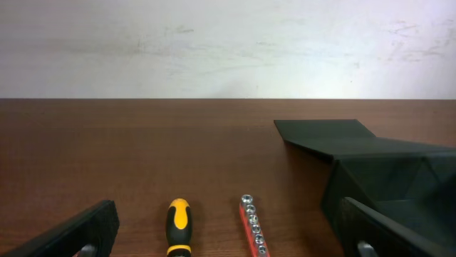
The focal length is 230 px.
### To get the screwdriver at <179, 216> straight ahead of the gripper, up or down in its camera view?
Down

### Say whether the screwdriver at <179, 216> is left of the gripper. Return a boolean.
True

### How far in the gripper's pointing direction does the screwdriver at <179, 216> lie beyond the fingertips? Use centimetres.
Roughly 11.7cm

